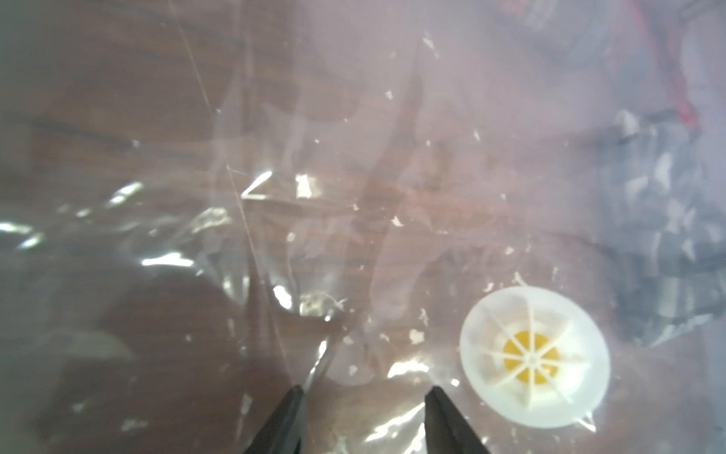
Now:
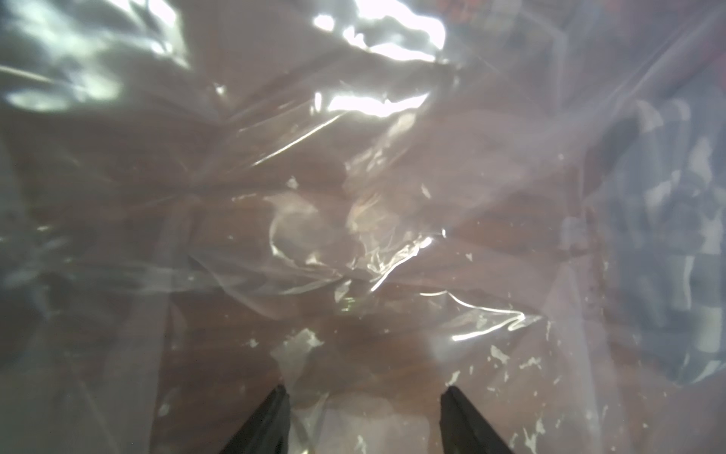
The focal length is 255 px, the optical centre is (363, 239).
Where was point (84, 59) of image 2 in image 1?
out of view
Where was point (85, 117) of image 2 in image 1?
out of view
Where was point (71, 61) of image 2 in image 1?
out of view
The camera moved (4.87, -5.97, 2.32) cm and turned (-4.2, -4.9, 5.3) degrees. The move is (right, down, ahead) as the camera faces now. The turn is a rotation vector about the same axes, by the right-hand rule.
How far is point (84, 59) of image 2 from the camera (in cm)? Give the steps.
Match in image 1: out of view, so can't triangulate
Depth by eye ≈ 8.4 cm
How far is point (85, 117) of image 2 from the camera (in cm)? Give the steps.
Match in image 1: out of view, so can't triangulate
Depth by eye ≈ 8.4 cm
